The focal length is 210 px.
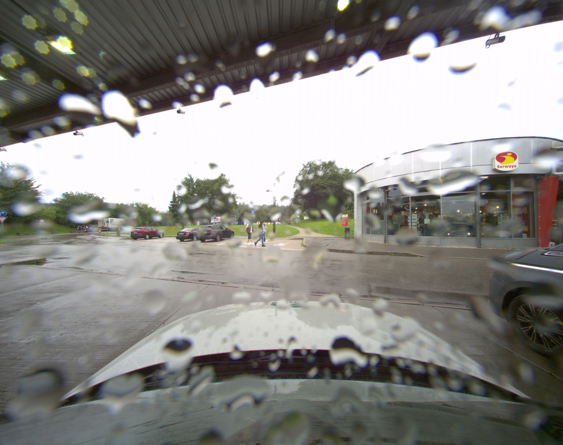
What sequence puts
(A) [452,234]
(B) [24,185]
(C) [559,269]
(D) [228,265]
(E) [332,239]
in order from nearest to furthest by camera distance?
(C) [559,269], (D) [228,265], (A) [452,234], (E) [332,239], (B) [24,185]

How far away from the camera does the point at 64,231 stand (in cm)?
5038

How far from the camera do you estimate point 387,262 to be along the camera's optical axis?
25.9 feet

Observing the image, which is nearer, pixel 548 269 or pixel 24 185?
pixel 548 269

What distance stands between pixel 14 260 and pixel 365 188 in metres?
18.7

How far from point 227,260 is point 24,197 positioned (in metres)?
56.5

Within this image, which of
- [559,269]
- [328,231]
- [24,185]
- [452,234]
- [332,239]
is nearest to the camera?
[559,269]

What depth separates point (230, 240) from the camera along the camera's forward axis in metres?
20.5

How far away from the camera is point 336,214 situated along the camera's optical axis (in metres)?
39.9

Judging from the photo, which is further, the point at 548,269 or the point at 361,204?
the point at 361,204

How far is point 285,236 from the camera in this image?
22.1m

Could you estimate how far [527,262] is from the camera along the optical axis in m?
2.55

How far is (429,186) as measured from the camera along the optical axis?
13.2 metres

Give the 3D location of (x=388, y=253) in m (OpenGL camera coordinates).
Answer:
(4.75, -1.44, -9.67)

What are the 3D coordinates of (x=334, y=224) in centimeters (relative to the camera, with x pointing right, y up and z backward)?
(687, -50, -2976)

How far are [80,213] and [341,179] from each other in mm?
68557

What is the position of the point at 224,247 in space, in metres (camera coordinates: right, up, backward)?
(-4.13, -1.77, -14.36)

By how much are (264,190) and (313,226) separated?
12.9 meters

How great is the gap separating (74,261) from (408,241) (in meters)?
17.1

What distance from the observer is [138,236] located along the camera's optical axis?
26677 millimetres

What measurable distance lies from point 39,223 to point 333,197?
192 ft

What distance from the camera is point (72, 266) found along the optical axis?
8.15 m

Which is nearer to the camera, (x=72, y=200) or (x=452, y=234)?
(x=452, y=234)
